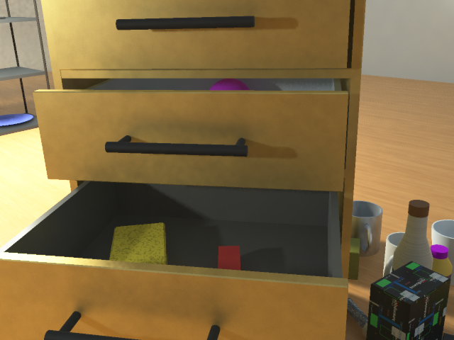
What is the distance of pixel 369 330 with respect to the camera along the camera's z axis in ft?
2.267

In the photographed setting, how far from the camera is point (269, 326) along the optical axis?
379 millimetres

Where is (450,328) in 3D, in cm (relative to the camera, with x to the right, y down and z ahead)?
(38.0, 26.9, 81.5)

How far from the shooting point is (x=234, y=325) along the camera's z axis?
1.263 ft

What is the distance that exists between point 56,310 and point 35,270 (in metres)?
0.041

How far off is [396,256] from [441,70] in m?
2.454

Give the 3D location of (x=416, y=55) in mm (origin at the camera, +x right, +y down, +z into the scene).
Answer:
(1170, -707, 2958)

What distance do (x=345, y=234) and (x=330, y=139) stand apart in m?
0.159

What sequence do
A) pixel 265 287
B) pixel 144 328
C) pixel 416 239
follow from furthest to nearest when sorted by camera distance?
pixel 416 239
pixel 144 328
pixel 265 287

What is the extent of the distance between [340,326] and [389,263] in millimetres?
524

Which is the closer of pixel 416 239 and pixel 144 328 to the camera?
pixel 144 328

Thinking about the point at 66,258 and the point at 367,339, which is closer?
the point at 66,258

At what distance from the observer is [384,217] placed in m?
1.214

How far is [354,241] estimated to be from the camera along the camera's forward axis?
0.982m

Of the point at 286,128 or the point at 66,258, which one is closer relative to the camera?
the point at 66,258

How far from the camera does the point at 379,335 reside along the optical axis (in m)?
0.676

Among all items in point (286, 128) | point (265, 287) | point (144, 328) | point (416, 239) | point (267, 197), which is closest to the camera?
point (265, 287)

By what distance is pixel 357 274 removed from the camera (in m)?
0.953

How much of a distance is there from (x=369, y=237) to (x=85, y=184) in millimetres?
615

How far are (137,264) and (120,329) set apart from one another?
0.064 m

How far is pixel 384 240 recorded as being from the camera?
3.627ft

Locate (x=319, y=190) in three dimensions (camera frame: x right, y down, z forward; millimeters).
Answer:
(94, 21, 487)

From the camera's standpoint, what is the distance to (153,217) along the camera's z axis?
27.59 inches
